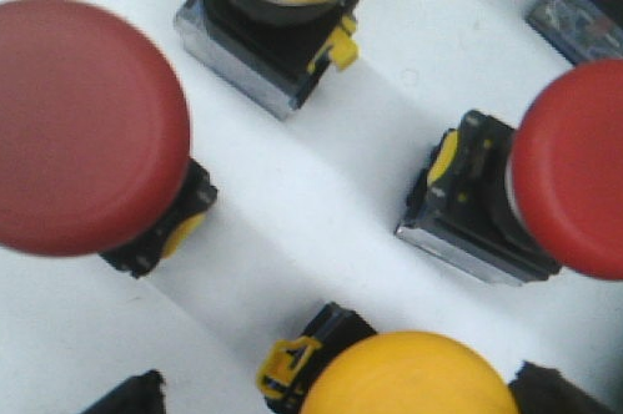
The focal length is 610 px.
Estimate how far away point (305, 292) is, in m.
0.17
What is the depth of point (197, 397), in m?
0.16
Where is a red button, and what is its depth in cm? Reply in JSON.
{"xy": [617, 161], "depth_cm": 10.4}
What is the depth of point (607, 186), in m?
0.10
